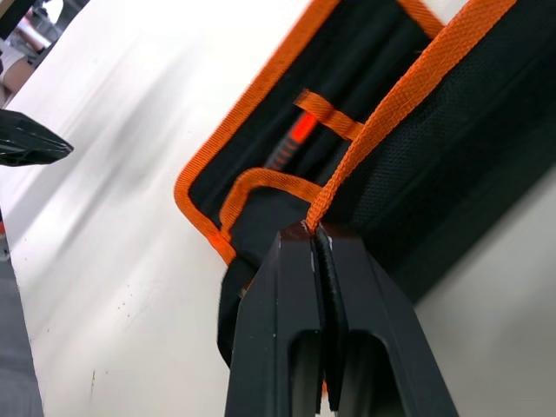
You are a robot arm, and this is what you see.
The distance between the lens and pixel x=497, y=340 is 4.3 in.
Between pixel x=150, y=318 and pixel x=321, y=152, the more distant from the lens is pixel x=150, y=318.
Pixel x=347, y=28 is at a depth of 6.4 in.
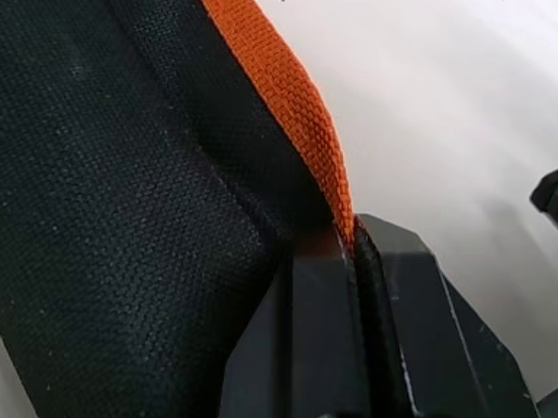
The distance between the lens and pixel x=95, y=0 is 4.4 in.
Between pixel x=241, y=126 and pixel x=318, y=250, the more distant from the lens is pixel x=241, y=126.
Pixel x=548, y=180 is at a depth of 5.6 in.
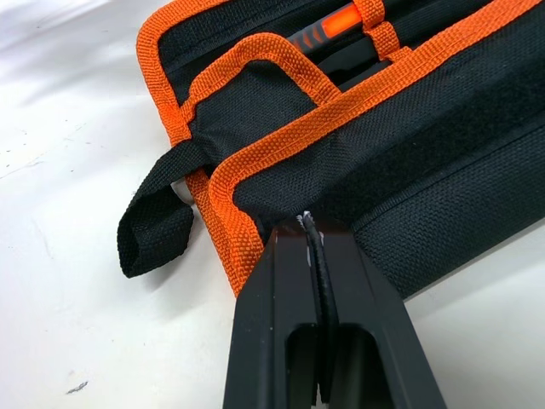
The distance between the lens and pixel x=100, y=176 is 5.2 in.
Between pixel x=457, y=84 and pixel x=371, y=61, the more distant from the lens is pixel x=371, y=61.
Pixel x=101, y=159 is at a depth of 5.4 in.
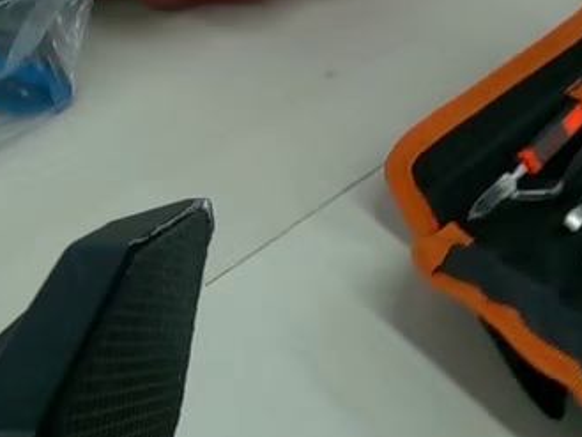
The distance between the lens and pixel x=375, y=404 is 8.2 in.
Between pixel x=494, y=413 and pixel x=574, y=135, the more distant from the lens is pixel x=574, y=135.
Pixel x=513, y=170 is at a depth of 9.9 in.
